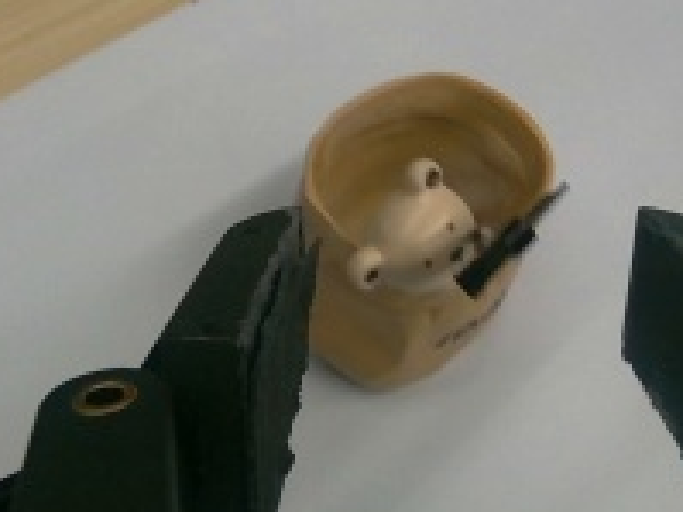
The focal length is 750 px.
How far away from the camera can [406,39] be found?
1.156 feet

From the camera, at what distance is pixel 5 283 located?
284mm

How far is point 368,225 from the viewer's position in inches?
7.38

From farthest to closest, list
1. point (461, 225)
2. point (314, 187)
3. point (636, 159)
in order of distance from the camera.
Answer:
point (636, 159)
point (314, 187)
point (461, 225)

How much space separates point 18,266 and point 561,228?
0.212 metres

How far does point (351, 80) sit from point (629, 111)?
0.429 feet

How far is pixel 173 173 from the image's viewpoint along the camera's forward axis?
311 millimetres

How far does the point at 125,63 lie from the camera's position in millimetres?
338

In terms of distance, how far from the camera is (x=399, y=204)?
0.601 ft

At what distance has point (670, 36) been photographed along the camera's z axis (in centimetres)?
36.2

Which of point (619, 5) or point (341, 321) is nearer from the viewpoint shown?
point (341, 321)

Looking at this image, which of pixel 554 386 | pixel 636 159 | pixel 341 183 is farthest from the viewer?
pixel 636 159

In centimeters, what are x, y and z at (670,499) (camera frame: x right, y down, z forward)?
(11.4, 8.4, 25.2)

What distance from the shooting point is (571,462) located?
10.13 inches

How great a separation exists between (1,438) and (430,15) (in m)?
0.258

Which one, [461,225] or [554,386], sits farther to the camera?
[554,386]

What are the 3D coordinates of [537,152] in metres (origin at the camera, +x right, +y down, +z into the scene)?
(0.061, -0.032, 0.226)

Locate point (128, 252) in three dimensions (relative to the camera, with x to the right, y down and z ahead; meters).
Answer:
(-0.080, -0.002, 0.292)

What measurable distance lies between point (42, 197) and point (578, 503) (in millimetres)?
230

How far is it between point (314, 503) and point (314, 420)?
0.027 metres

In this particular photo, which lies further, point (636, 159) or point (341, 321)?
point (636, 159)

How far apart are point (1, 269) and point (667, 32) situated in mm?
325

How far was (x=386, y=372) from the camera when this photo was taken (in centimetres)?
25.0
